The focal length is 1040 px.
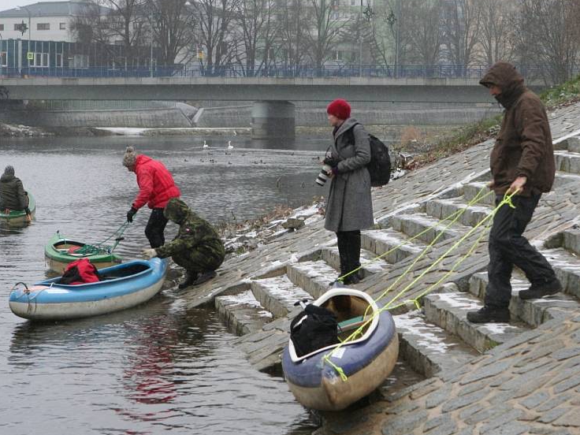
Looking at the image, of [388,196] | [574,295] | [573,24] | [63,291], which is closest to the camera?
[574,295]

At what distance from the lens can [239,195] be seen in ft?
95.7

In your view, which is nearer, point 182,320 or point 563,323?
point 563,323

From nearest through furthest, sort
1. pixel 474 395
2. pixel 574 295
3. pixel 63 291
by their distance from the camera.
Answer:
pixel 474 395 < pixel 574 295 < pixel 63 291

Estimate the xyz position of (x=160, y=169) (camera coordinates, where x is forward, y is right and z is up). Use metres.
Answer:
(14.28, -1.79, 0.67)

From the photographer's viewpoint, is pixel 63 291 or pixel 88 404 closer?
pixel 88 404

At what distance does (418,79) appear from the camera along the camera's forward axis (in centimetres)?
5898

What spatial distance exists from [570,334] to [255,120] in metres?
63.4

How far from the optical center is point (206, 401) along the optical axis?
8.78 metres

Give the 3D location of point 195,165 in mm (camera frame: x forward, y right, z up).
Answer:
(42958, -3941, 2175)

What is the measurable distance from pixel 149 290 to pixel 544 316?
655 cm

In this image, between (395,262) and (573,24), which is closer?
(395,262)

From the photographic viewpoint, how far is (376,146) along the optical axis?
10.2 m

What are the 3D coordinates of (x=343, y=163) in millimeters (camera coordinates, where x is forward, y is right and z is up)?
(10079, 518, 525)

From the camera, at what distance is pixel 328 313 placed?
7939 mm

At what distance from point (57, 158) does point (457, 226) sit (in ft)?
121

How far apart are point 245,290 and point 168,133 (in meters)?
62.1

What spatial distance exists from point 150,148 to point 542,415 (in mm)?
50338

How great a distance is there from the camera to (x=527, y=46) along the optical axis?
51146 millimetres

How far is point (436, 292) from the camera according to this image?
9.14 metres

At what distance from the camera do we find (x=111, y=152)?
170ft

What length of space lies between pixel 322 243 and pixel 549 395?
23.2ft

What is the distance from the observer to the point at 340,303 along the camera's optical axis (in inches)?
339
